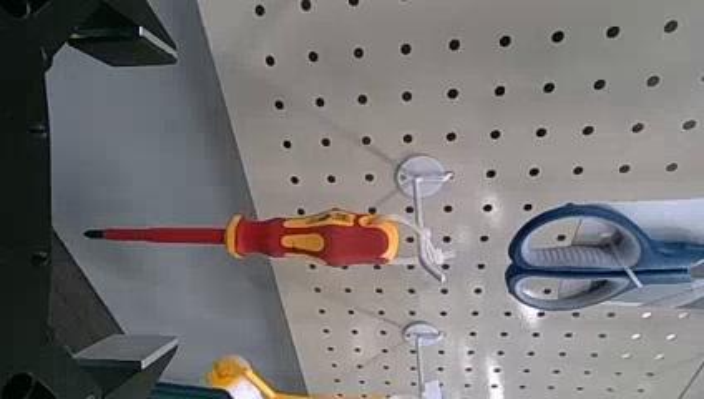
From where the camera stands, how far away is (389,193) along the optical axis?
0.896 feet

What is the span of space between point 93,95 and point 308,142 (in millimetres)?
191

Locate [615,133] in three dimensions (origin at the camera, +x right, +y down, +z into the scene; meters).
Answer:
(0.168, -0.045, 0.231)

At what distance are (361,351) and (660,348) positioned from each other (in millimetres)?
280

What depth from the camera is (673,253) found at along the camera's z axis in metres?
0.170

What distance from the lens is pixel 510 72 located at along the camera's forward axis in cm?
21.8

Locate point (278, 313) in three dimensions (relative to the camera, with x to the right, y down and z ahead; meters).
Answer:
(-0.088, 0.127, 0.416)

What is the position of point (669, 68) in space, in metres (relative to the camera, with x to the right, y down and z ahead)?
(0.184, -0.079, 0.208)

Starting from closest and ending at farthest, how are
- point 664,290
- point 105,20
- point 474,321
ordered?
point 105,20
point 664,290
point 474,321

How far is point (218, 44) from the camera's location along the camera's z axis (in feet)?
0.753

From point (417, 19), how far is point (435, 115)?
6.0 centimetres

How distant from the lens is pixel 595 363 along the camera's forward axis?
1.151 ft

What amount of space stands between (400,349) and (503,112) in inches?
10.08

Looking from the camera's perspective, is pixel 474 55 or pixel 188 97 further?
pixel 188 97

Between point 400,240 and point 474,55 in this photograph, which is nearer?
point 474,55

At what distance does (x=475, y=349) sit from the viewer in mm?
358

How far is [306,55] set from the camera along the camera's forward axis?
0.227 meters

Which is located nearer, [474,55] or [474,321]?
[474,55]

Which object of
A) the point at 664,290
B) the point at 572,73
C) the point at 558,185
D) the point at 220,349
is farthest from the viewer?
the point at 220,349

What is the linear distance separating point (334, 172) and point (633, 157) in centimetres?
20.3

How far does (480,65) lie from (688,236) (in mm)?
138

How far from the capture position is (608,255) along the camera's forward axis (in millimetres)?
178

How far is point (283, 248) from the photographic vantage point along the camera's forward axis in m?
0.206
